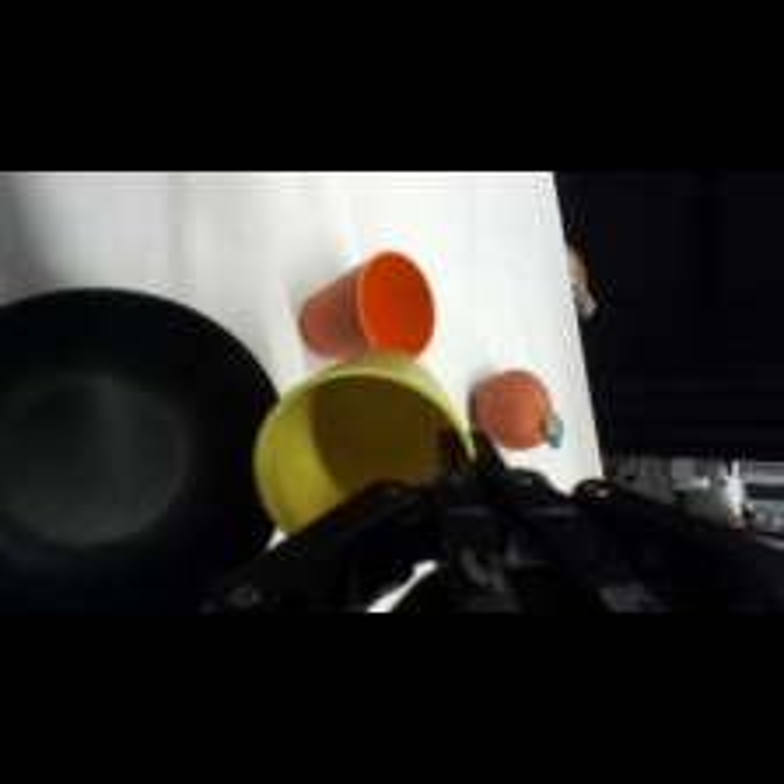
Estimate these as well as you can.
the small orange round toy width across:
0.08 m
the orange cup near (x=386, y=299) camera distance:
0.35 m
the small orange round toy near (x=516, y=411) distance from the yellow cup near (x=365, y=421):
0.29 m
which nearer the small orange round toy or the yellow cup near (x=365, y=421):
the yellow cup
